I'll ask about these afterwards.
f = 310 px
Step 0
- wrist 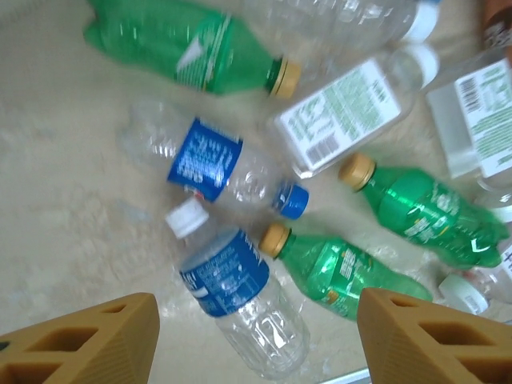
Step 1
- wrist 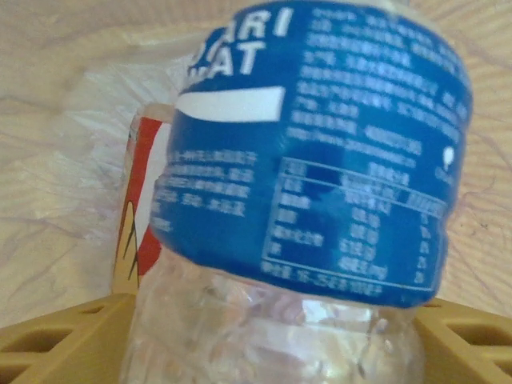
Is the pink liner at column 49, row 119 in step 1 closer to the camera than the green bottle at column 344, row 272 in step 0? yes
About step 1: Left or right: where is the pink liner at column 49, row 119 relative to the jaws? left
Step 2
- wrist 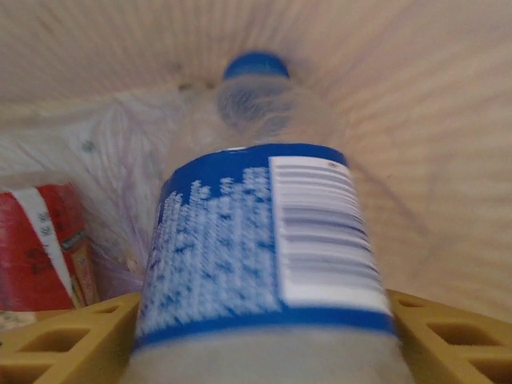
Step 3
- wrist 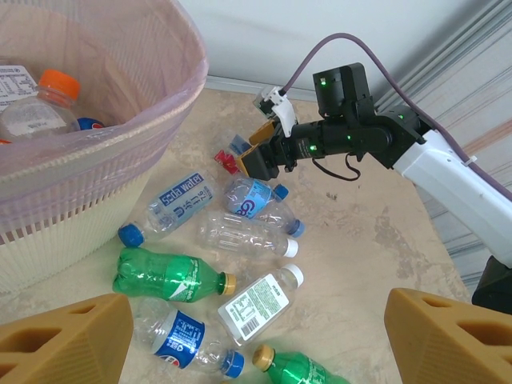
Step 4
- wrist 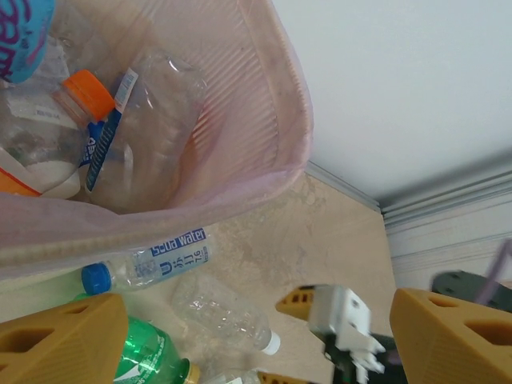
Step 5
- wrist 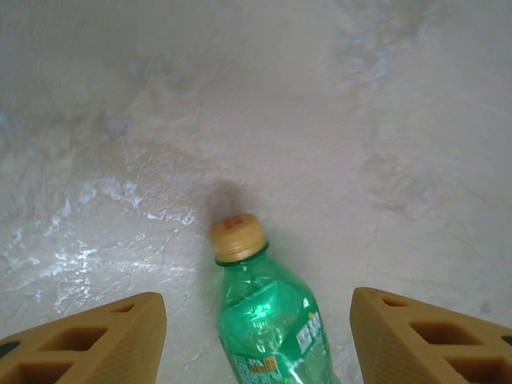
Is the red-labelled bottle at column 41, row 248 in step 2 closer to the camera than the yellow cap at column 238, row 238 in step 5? yes
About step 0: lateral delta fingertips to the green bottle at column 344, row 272 7.3 cm to the right
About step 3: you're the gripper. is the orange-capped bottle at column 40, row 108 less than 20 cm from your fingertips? no
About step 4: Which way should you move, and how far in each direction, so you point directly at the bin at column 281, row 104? 1.6 cm to the right and 3.4 cm up
